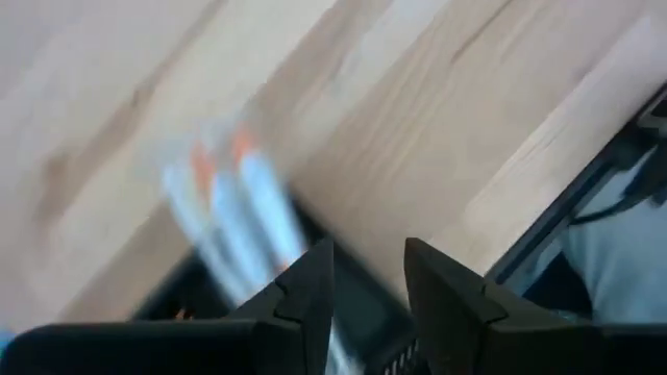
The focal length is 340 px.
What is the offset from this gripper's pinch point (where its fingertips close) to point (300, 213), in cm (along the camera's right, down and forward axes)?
(-3.2, -0.6, 9.7)

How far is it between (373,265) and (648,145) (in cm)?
18.8

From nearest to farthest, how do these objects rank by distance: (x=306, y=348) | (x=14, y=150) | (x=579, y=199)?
1. (x=306, y=348)
2. (x=14, y=150)
3. (x=579, y=199)

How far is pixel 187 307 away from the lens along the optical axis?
0.665 feet

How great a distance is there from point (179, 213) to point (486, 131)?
0.192 meters

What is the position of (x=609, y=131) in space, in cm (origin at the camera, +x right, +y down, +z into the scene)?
(17.7, -3.8, 21.6)

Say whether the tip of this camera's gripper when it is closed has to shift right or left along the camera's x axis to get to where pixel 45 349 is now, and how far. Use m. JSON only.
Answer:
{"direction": "left", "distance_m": 0.042}

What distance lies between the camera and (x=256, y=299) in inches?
2.65

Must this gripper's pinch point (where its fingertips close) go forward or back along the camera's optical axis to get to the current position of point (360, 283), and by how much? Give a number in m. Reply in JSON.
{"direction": "forward", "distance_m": 0.091}

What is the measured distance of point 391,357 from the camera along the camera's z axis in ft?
0.661

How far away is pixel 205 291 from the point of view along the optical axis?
20.3 cm

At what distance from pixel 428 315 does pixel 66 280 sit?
0.220 metres

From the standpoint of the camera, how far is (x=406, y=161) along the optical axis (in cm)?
20.7

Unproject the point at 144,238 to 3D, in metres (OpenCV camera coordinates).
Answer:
(-0.115, 0.028, 0.200)

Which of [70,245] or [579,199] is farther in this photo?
[579,199]

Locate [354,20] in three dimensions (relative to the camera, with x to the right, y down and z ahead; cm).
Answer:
(1.1, -9.7, 19.1)

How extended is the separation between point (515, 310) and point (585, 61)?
0.705 ft

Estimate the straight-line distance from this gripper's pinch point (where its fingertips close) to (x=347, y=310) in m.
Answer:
0.104

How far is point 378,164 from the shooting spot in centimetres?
20.6

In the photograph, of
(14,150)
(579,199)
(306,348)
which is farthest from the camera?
(579,199)

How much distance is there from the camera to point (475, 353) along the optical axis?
62mm

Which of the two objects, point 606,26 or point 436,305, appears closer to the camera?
point 436,305

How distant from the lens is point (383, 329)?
0.666 feet

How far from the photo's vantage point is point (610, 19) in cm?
20.4

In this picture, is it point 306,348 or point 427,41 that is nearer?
point 306,348

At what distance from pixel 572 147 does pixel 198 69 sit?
9.23 inches

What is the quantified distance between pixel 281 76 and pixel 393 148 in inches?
3.06
